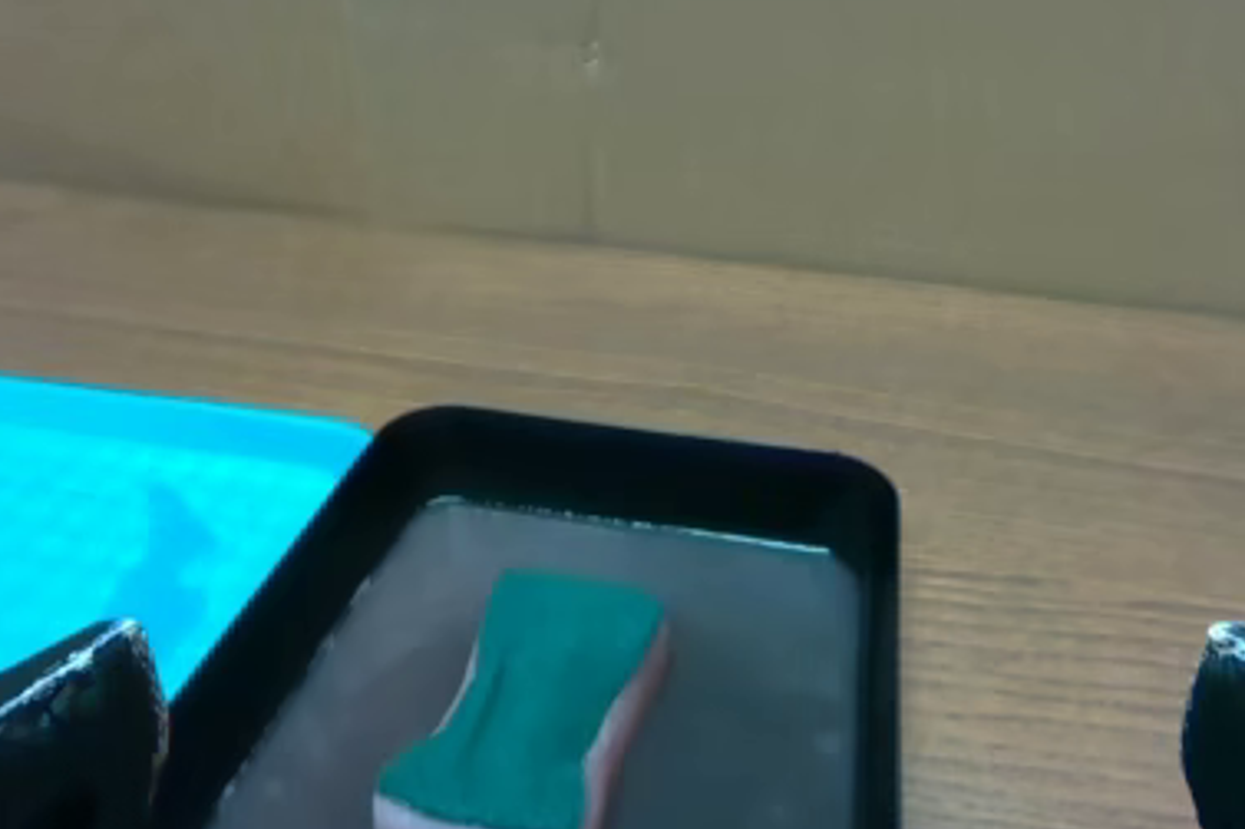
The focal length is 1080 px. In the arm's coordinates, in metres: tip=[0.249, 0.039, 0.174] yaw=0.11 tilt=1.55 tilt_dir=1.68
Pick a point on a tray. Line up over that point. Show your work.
Tray: at (747, 526)
Spot straight below the gripper: below the picture
Error right in the picture ≈ 0.035 m
Error up in the picture ≈ 0.248 m
Picture right, in the arm's axes = (cos(yaw), sin(yaw)) = (cos(0.11), sin(0.11)) = (0.994, 0.110)
Picture up, in the arm's axes = (-sin(yaw), cos(yaw)) = (-0.110, 0.994)
Move = error right × picture right + error up × picture up = 0.035 × (0.994, 0.110) + 0.248 × (-0.110, 0.994) = (0.008, 0.250) m
New position = tip + move = (0.249, 0.039) + (0.008, 0.250) = (0.257, 0.289) m
Length of the move = √(0.008² + 0.250²) = 0.250 m
Lined up to begin with (within 0.02 m)? 0.250 ≥ 0.02, so no
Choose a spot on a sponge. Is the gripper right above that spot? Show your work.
Sponge: at (497, 791)
Spot straight below the gripper: below the picture
Error right in the picture ≈ -0.037 m
Error up in the picture ≈ 0.112 m
Picture right, in the arm's axes = (cos(yaw), sin(yaw)) = (cos(0.11), sin(0.11)) = (0.994, 0.110)
Picture up, in the arm's axes = (-sin(yaw), cos(yaw)) = (-0.110, 0.994)
Move = error right × picture right + error up × picture up = -0.037 × (0.994, 0.110) + 0.112 × (-0.110, 0.994) = (-0.049, 0.107) m
New position = tip + move = (0.249, 0.039) + (-0.049, 0.107) = (0.200, 0.146) m
Length of the move = √((-0.049)² + 0.107²) = 0.118 m
Lined up (within 0.02 m)? 0.118 ≥ 0.02, so no
